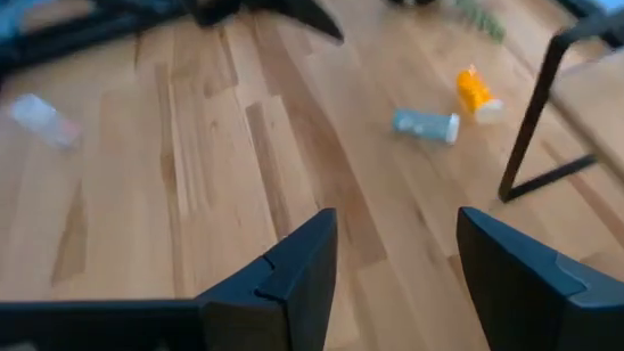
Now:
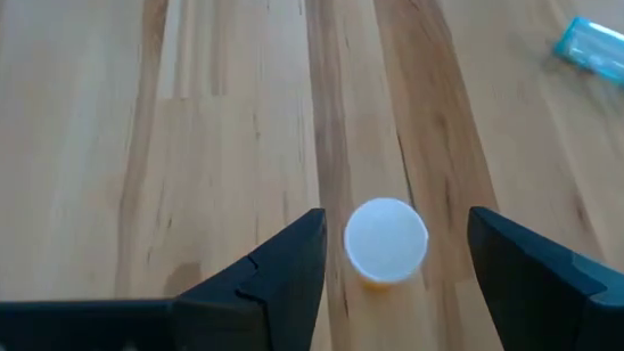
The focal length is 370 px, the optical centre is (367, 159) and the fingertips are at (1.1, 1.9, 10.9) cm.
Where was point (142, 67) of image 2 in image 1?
[168, 200]
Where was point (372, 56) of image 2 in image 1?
[295, 161]
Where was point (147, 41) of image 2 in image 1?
[167, 185]
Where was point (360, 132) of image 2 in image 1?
[295, 207]
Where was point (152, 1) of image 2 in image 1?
[167, 160]
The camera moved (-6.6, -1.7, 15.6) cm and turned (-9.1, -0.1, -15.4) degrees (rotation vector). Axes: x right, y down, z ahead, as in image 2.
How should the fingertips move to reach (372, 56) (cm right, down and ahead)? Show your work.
Same point in image 1: (295, 161)
Lens distortion: small
With the camera's turn undone = (295, 161) rotated by (9.1, 0.1, 15.4) degrees = (305, 83)
Disparity in x = 305 - 372 = -67 px
Pixels from centre = 305 - 367 = -62 px
Depth = (focal length × move right - pixels from centre × move ahead) / disparity = (370 × (-6.6) - (-62) × 15.6) / (-67) = (-2442 - (-967.2)) / (-67) = -1474.8 / (-67) = 22.0 cm
Right of the camera = (x - centre x) × depth / focal length = (372 - 367) × 22.0 / 370 = 0.3 cm
Down from the camera = (y - centre y) × depth / focal length = (56 - 159) × 22.0 / 370 = -6.1 cm
From the fingertips = (right, down, depth) - fingertips = (0.3, -6.1, 22.0) - (1.1, 1.9, 10.9) = (-0.8, -8.0, 11.1) cm
Would the fingertips close on that exact spot? no
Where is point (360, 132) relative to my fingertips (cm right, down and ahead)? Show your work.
Same point in image 1: (295, 207)
Lens distortion: small
With the camera's turn undone = (295, 207) rotated by (9.1, 0.1, 15.4) degrees = (294, 128)
Disparity in x = 294 - 360 = -66 px
Pixels from centre = 294 - 367 = -73 px
Depth = (focal length × move right - pixels from centre × move ahead) / disparity = (370 × (-6.6) - (-73) × 15.6) / (-66) = (-2442 - (-1138.8)) / (-66) = -1303.2 / (-66) = 19.7 cm
Right of the camera = (x - centre x) × depth / focal length = (360 - 367) × 19.7 / 370 = -0.4 cm
Down from the camera = (y - centre y) × depth / focal length = (132 - 159) × 19.7 / 370 = -1.4 cm
From the fingertips = (right, down, depth) - fingertips = (-0.4, -1.4, 19.7) - (1.1, 1.9, 10.9) = (-1.5, -3.3, 8.8) cm
Would the fingertips close on that exact spot? no
